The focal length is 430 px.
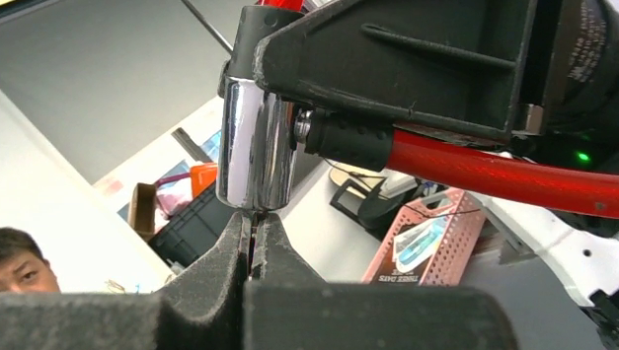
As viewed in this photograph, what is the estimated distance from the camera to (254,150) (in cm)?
12.7

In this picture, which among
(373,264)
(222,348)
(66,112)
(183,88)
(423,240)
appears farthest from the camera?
(183,88)

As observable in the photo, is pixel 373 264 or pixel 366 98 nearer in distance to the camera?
pixel 366 98

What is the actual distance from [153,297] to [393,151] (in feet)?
0.341

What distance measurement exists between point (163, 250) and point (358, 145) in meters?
2.209

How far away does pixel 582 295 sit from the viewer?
0.420 meters

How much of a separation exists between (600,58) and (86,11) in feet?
10.303

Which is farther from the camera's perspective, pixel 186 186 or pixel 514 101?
pixel 186 186

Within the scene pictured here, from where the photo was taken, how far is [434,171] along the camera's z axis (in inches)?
5.15

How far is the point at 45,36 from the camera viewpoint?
2482 mm

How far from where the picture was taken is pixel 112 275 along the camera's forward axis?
203.8 centimetres

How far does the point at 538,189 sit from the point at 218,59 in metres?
3.192

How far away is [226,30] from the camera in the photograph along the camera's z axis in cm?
320.0

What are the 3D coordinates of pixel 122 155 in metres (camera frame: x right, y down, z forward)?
(-1.118, -0.119, 2.482)

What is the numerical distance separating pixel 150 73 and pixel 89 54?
387 mm

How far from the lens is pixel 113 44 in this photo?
2.701m

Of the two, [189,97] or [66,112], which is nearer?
[66,112]

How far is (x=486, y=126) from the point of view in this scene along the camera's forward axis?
13.6cm

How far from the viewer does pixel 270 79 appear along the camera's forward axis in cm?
11.7

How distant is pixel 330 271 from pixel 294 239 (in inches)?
11.25

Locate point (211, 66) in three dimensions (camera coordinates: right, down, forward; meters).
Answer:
(-0.713, -0.791, 3.060)

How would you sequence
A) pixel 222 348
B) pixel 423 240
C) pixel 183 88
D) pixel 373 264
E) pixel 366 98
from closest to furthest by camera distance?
pixel 222 348, pixel 366 98, pixel 423 240, pixel 373 264, pixel 183 88

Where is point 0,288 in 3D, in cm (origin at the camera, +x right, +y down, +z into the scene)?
(-65.6, 24.2, 85.8)
